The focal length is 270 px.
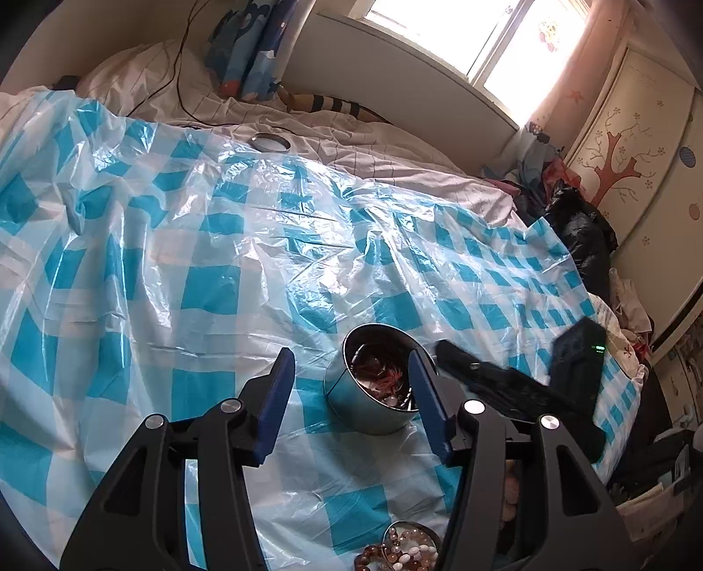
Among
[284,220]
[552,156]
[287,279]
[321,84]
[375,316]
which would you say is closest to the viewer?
[287,279]

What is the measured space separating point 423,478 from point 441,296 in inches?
10.63

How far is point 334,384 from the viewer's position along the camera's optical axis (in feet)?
0.731

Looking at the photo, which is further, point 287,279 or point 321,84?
point 321,84

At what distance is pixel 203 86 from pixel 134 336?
0.715 meters

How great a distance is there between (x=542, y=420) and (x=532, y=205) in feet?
4.060

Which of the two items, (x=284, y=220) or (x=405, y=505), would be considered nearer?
(x=405, y=505)

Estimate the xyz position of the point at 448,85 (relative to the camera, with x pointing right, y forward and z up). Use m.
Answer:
(0.425, 0.869, 0.854)

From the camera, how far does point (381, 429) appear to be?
214mm

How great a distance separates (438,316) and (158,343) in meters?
0.325

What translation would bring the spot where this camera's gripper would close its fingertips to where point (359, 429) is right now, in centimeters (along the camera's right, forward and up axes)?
(0.9, 8.3, -9.2)

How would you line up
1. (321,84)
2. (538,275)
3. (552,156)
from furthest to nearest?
(552,156)
(321,84)
(538,275)

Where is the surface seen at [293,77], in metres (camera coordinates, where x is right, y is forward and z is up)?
(-0.200, 0.743, 0.743)

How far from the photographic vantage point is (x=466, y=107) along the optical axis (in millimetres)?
950

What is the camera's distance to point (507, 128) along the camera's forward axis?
40.96 inches

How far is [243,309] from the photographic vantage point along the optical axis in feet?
0.786

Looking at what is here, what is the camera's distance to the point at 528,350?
399 millimetres

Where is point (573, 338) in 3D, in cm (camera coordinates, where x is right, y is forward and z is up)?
(20.1, 17.8, -4.8)

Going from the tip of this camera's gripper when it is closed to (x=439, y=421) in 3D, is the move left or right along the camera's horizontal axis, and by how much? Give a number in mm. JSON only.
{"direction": "right", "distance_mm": 29}

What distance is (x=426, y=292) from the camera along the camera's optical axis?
388mm

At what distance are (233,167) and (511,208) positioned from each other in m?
1.006

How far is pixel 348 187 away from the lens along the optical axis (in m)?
0.565

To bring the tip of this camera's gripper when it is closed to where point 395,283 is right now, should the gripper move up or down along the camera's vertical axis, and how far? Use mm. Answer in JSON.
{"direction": "up", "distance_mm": 38}

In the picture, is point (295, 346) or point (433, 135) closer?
point (295, 346)

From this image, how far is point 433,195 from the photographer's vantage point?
728mm

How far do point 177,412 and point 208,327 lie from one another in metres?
0.081

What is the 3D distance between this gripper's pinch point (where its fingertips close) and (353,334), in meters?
0.115
